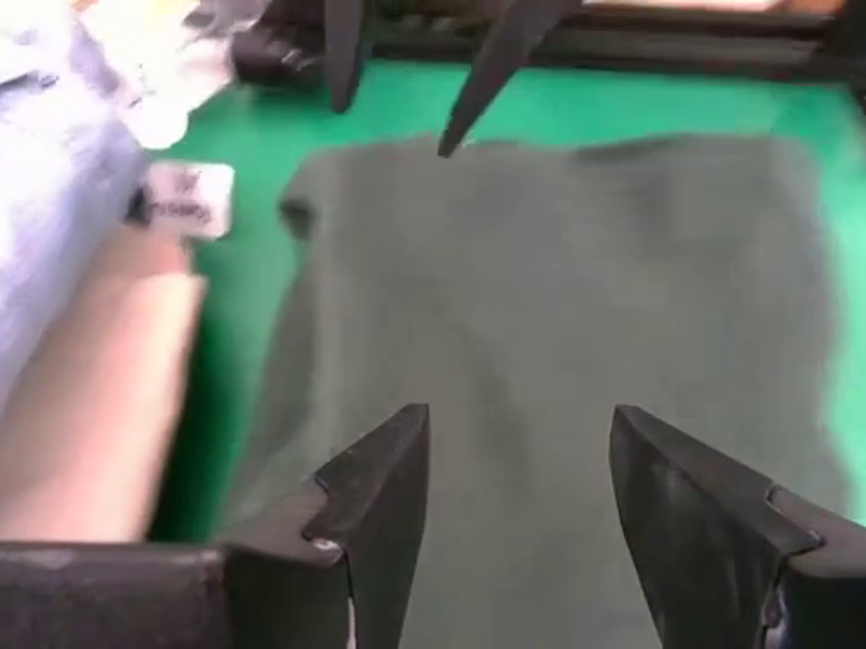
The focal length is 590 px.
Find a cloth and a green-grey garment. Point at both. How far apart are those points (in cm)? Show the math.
Cloth: pixel (6, 159), depth ≈ 16.8 cm
Green-grey garment: pixel (540, 285), depth ≈ 27.3 cm
Gap in the image plane ≈ 17.3 cm
Depth gap = 27.3 - 16.8 = 10.5 cm
Total distance = √(gap in the image plane² + depth gap²) = √(17.3² + 10.5²) = 20.2 cm
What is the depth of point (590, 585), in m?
0.195
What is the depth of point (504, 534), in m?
0.205
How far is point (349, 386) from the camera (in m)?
0.236
